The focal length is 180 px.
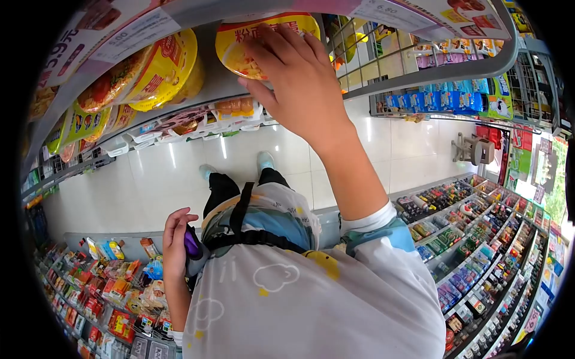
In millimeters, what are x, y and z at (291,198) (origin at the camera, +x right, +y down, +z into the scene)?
(-26, 50, 506)

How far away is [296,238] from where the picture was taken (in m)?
0.374

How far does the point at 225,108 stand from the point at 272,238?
0.323m

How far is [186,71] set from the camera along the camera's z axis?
0.597 feet

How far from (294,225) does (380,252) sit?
20.4cm

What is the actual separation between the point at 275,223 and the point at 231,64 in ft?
1.013

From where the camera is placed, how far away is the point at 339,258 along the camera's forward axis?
0.935 feet

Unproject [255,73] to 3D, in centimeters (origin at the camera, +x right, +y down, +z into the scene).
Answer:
(-6.0, -14.0, 20.5)

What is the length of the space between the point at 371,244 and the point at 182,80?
367 mm

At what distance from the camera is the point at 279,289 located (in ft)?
0.721

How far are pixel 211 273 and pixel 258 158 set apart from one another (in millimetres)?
1091

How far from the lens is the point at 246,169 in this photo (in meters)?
1.313

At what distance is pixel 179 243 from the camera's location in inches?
10.97

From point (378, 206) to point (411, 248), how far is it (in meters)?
0.113

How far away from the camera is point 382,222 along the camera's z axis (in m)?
0.287

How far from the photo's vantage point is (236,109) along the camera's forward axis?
0.408 m

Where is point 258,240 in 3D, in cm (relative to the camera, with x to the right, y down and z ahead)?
(-8.0, 11.4, 32.9)

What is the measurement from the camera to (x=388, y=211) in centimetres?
29.5
